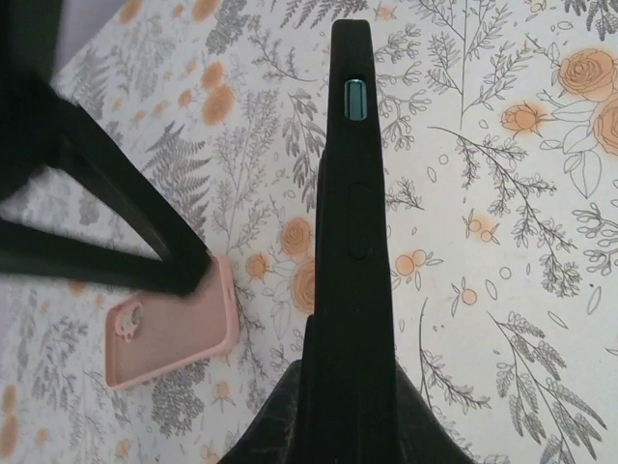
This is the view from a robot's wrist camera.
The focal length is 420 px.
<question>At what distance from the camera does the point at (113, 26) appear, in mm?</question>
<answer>589</answer>
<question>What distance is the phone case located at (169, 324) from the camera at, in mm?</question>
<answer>352</answer>
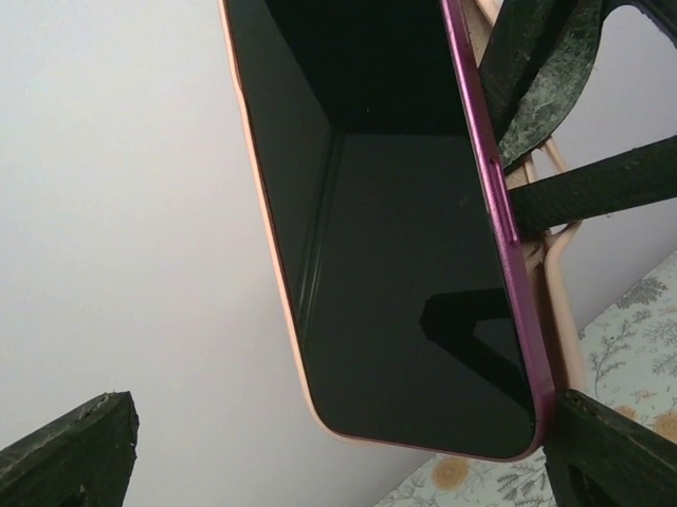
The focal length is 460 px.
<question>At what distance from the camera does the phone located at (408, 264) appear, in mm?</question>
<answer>105</answer>
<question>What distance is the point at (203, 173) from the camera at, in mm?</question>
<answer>393</answer>
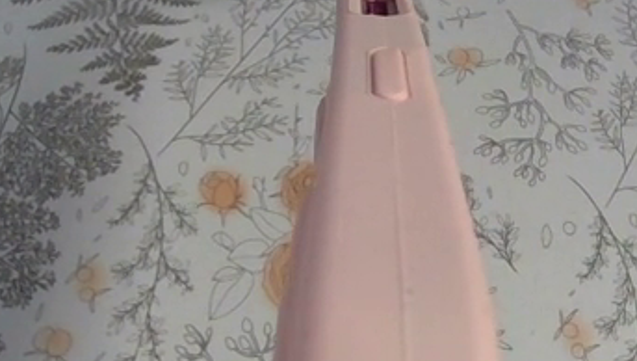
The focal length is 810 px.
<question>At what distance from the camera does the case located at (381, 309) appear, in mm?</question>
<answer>61</answer>
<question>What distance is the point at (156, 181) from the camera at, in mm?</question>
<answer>363</answer>
